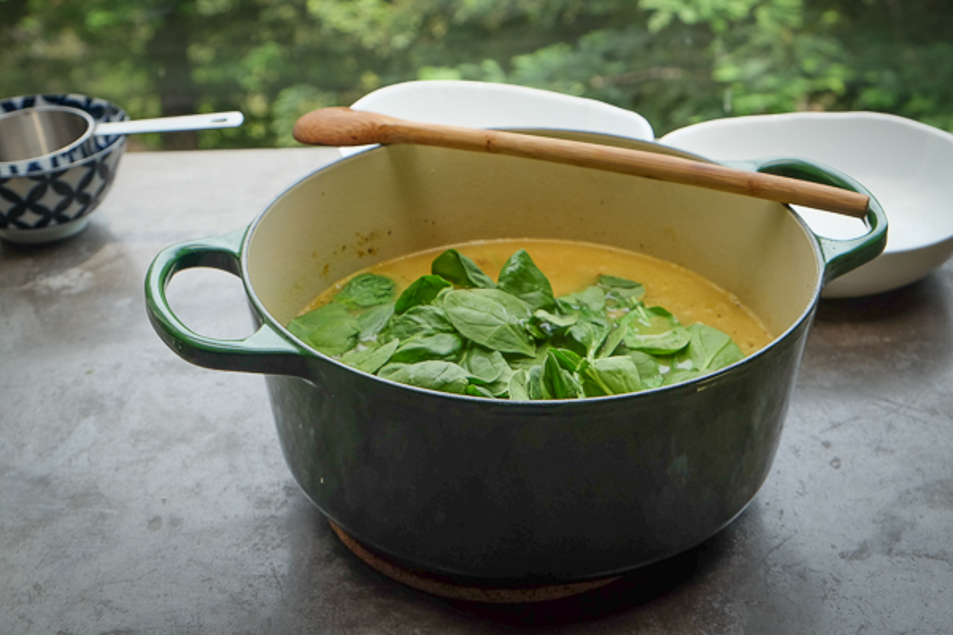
Estimate the distance between the camera and the cork trivet. In mm, please. Roughly is fine.
Maybe 608 mm.
Depth comparison between pixel x=331, y=483 and the soup in pot near x=532, y=321: which is farther?
The soup in pot near x=532, y=321 is further away.
The enameled cast iron pot near x=490, y=445 vs the wooden spoon, which is nearer the lens?
The enameled cast iron pot is closest.
I'd like to know how much farther pixel x=949, y=353 is than pixel x=61, y=540 from where the camera is. In mm, please. Roughly is fine.
Around 110 mm deeper.
How far is pixel x=509, y=429 from where the picture was taken in mm? Roughly is fine.
About 511 mm from the camera.
Kindly provide the distance between the wooden spoon near x=574, y=156 and the enameled cast iron pot near x=490, y=445. In mm, please. Roughly is fine.
Around 218 mm.
